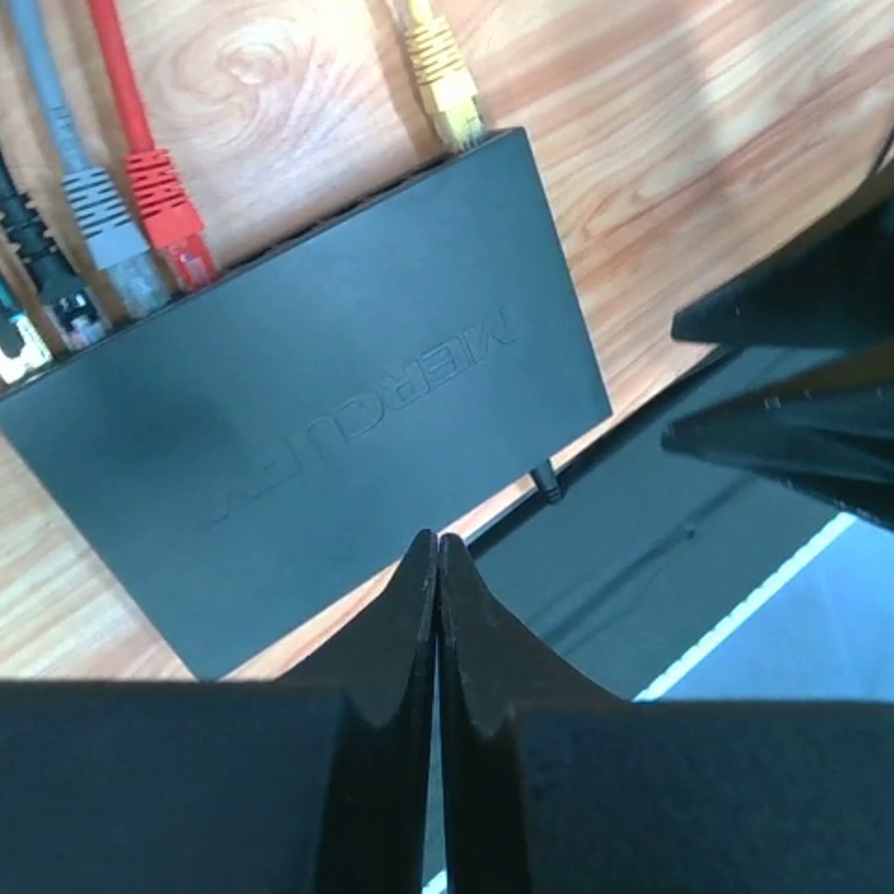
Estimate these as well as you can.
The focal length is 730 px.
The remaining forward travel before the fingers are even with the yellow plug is 0.130 meters.
